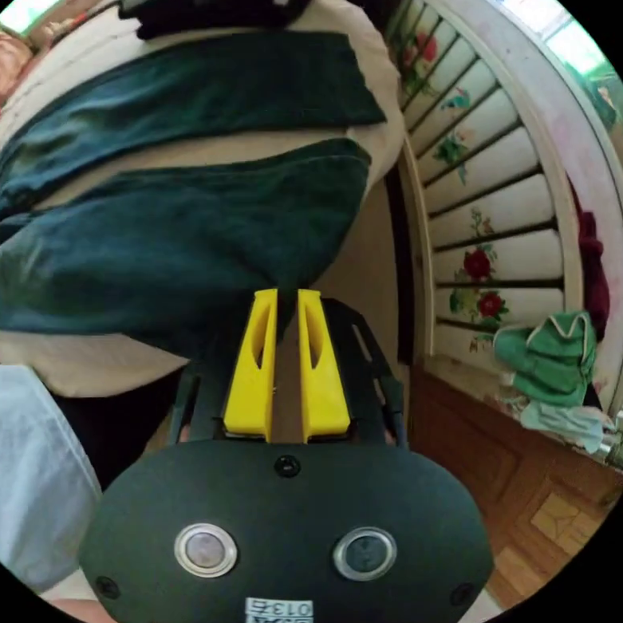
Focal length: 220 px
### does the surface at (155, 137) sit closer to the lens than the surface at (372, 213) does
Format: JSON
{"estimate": true}

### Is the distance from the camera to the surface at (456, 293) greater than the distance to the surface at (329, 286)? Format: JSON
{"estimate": false}

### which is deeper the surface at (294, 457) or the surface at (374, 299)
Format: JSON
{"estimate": "surface at (374, 299)"}

